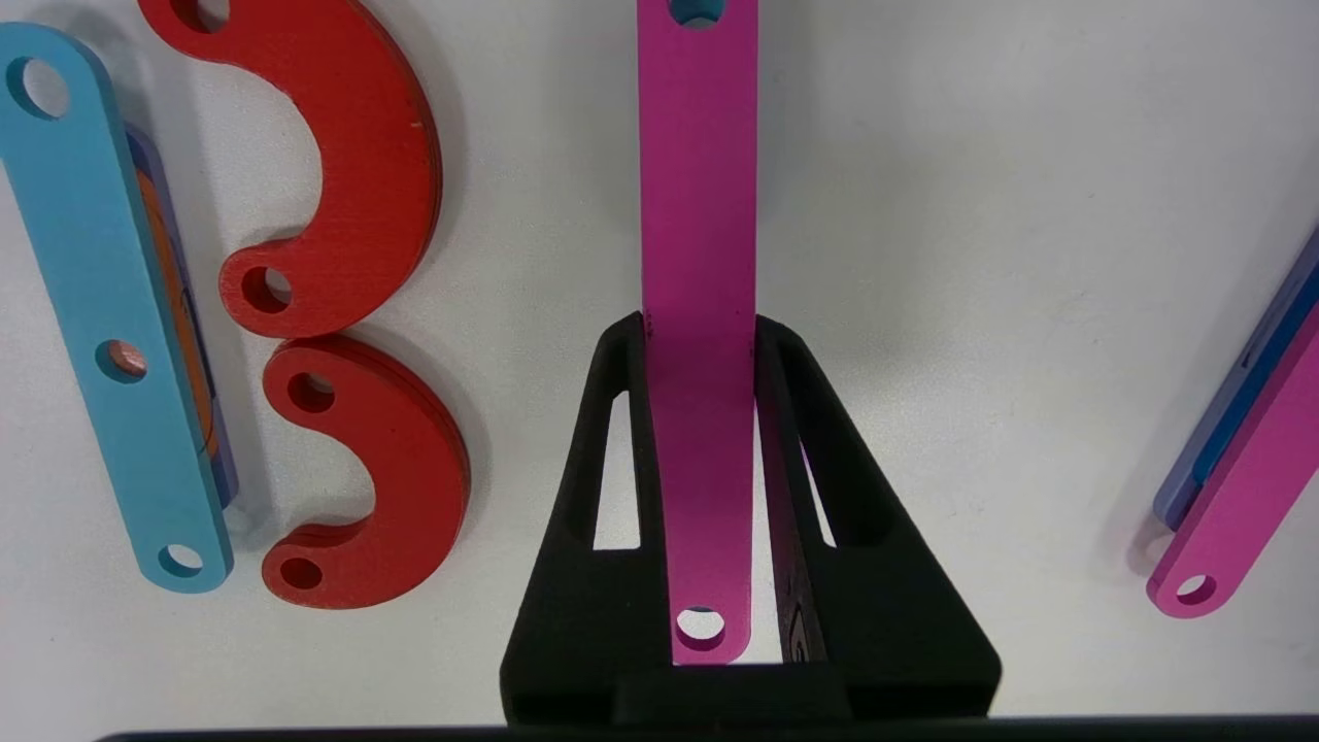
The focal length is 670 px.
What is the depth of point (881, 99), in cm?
12.7
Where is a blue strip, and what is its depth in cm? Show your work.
Pixel: (103, 309)
Edges: (58, 319), (165, 291)
Apparent size = √((165 - 58)² + (319 - 291)²) = 111 px
Physical size ≈ 2.2 cm
Depth = focal length · physical size / apparent size = 670 · 2.2 / 111 = 13.3 cm
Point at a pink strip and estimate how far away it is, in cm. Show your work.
Pixel: (697, 309)
Edges: (644, 332), (755, 332)
Apparent size = 755 - 644 = 111 px
Physical size ≈ 1.9 cm
Depth = focal length · physical size / apparent size = 670 · 1.9 / 111 = 11.5 cm
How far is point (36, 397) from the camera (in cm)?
14.8
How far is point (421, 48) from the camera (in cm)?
12.1
